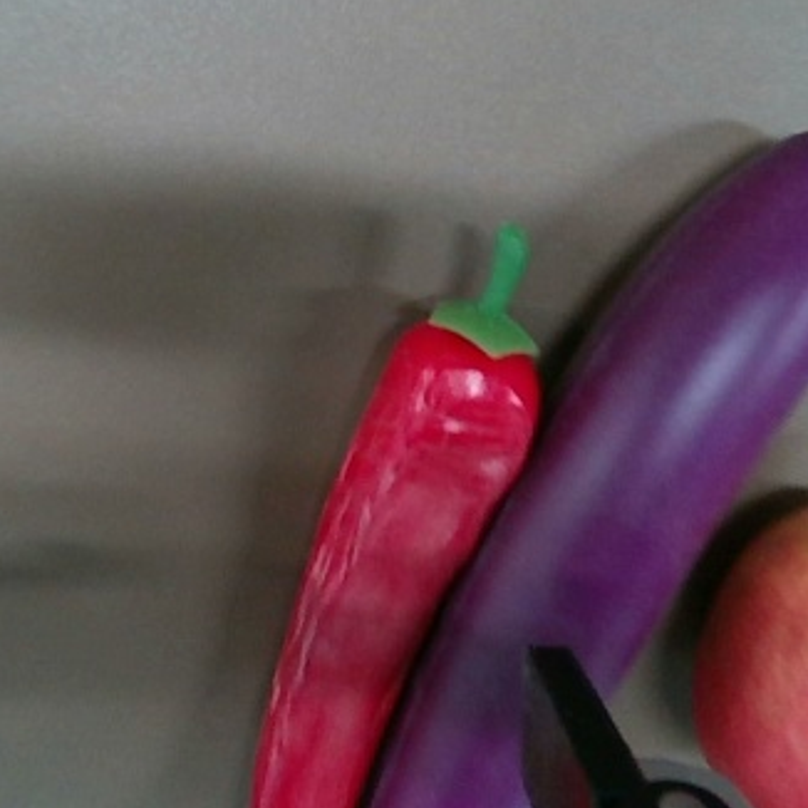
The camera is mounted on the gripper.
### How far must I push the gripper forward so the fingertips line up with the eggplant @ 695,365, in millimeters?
Approx. 14 millimeters

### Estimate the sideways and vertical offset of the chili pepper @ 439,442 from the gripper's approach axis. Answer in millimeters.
Right: 36 millimeters, then up: 34 millimeters

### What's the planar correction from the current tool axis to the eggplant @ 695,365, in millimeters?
Right: 81 millimeters, then up: 50 millimeters

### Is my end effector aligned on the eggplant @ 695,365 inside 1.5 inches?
No

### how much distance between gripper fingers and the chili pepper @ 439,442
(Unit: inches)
Approx. 2 inches

